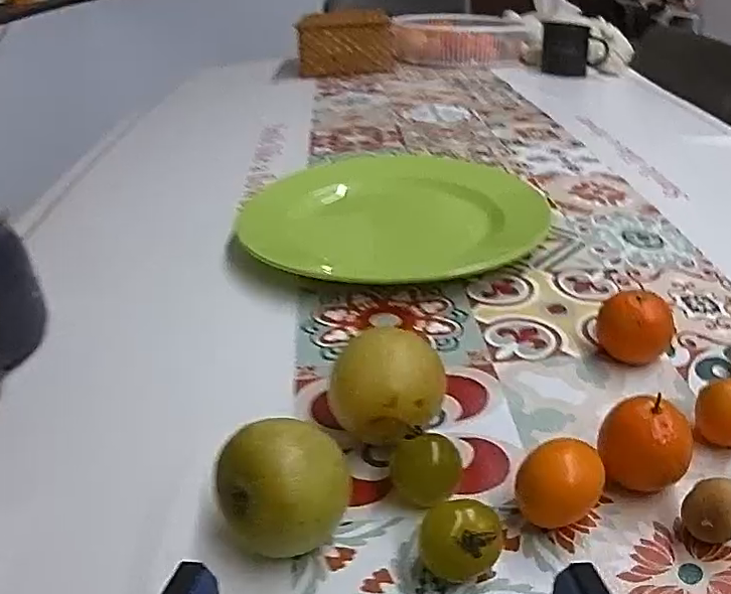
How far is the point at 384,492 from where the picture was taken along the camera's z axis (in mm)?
237

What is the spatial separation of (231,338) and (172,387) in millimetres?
47

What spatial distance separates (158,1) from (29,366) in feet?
6.165

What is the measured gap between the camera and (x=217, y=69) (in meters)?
1.182

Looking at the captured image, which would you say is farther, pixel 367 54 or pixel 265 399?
pixel 367 54

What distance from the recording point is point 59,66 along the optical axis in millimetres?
1545

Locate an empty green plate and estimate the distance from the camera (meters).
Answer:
(392, 215), 0.453 meters

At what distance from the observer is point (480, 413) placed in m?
0.274

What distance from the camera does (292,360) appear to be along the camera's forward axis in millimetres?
317

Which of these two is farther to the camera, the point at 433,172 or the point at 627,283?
the point at 433,172

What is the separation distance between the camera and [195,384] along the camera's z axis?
1.000ft

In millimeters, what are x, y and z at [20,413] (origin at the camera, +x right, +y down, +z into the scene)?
(-188, 55, 295)

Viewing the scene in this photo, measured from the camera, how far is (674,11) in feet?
6.173

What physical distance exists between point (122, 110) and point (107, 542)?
2059mm

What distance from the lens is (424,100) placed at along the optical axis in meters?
0.799

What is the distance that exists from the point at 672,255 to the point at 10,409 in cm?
43.6

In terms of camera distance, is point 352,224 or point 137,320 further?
point 352,224

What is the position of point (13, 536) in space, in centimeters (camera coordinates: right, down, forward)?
(-15.5, 9.6, 22.3)
